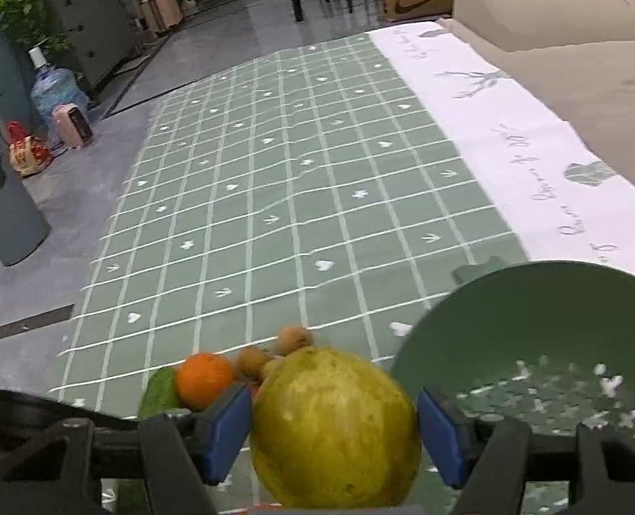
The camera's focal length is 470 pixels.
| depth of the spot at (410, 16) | 231.7cm |
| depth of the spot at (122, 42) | 323.7cm |
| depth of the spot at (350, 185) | 51.5cm |
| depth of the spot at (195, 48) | 311.5cm |
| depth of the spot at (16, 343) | 114.5cm |
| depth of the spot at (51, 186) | 192.0cm |
